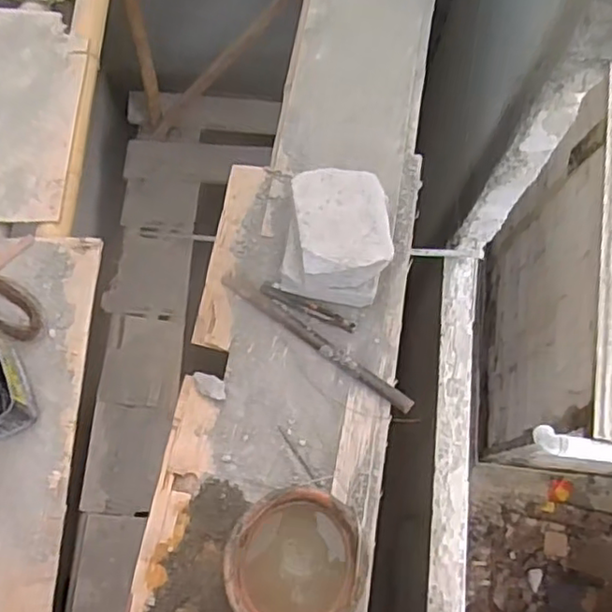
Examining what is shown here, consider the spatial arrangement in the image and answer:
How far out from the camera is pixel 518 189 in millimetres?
1982

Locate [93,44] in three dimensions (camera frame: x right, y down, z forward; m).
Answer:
(-0.519, -0.637, 1.560)

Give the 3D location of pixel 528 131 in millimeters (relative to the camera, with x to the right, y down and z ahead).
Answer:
(599, -471, 1728)

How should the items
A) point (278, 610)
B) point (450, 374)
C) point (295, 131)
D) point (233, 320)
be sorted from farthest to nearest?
point (450, 374), point (295, 131), point (233, 320), point (278, 610)

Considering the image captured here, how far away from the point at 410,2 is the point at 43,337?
1164 millimetres

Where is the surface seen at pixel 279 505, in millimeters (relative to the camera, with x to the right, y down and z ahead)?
(-46, 344, 1104)

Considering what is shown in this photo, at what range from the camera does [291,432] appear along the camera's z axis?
1279 mm

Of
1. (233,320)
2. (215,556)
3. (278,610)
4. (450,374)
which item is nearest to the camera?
(278,610)

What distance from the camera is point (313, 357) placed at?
51.55 inches

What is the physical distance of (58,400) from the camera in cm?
126.4

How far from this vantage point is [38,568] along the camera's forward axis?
3.790ft

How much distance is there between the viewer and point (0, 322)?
128.1 centimetres

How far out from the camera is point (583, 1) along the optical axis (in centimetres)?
139.0

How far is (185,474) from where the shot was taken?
123.7cm

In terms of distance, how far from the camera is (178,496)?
122.2 centimetres

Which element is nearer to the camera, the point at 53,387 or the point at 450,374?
the point at 53,387

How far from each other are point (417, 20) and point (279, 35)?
1042 mm

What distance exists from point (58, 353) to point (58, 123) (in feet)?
1.738

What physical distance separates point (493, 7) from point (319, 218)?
4.862 feet

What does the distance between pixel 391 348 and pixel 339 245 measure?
273 mm

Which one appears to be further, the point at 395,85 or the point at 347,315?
the point at 395,85

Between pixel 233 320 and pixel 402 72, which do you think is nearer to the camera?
pixel 233 320

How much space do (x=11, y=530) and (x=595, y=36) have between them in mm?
1558
